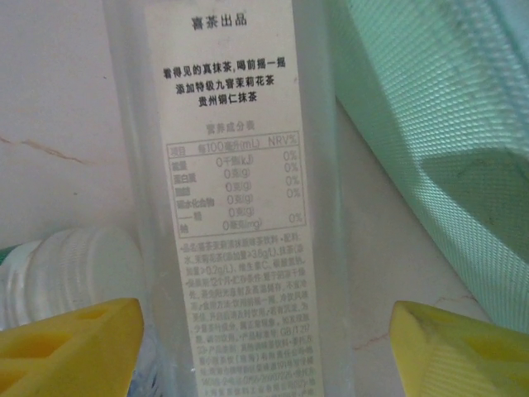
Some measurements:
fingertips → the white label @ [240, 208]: 1.4 in
